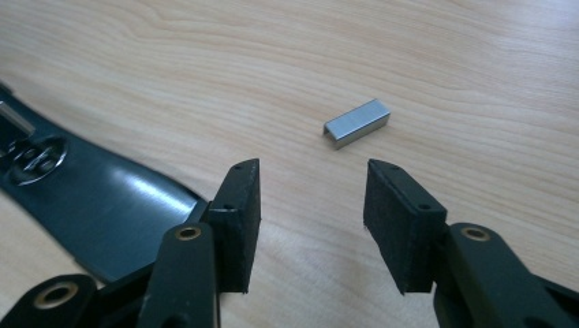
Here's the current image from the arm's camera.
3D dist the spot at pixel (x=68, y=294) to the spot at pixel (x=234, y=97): 5.7 inches
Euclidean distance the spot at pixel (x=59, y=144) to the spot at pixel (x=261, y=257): 4.6 inches
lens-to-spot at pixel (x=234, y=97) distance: 7.2 inches
